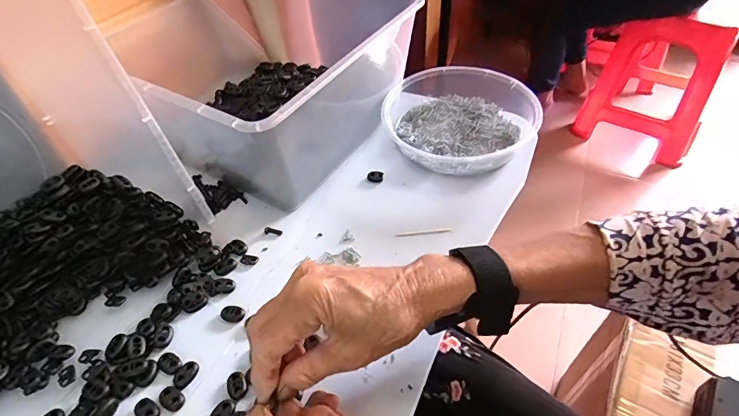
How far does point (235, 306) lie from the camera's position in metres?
0.382

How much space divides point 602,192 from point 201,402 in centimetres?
162.5

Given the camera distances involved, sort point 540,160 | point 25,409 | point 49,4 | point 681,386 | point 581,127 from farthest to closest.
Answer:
point 581,127, point 540,160, point 681,386, point 25,409, point 49,4

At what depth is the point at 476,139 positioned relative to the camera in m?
0.520

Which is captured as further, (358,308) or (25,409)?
(25,409)

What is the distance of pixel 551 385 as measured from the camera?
3.386 feet

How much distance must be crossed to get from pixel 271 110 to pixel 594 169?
1.540 m

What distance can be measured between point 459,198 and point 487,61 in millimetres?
1774

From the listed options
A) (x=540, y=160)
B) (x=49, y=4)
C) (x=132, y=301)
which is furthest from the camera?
(x=540, y=160)

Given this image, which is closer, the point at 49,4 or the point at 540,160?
the point at 49,4

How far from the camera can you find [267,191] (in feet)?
1.492

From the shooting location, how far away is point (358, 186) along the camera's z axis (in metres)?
0.489

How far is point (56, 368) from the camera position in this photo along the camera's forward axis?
342 millimetres

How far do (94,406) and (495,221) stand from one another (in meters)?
0.390

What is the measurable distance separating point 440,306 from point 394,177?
0.252 metres

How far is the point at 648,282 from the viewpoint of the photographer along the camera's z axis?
262mm

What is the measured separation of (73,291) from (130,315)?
0.069 metres

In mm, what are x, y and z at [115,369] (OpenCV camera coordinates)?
(-207, 132, 339)

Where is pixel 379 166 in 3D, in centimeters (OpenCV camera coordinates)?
(1.2, -5.0, 50.2)

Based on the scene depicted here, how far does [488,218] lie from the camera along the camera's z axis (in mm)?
442

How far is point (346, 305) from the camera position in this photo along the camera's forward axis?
0.806 feet

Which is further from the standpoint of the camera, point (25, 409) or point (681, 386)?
point (681, 386)

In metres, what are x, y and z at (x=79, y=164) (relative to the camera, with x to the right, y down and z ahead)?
(-0.309, -0.046, 0.443)
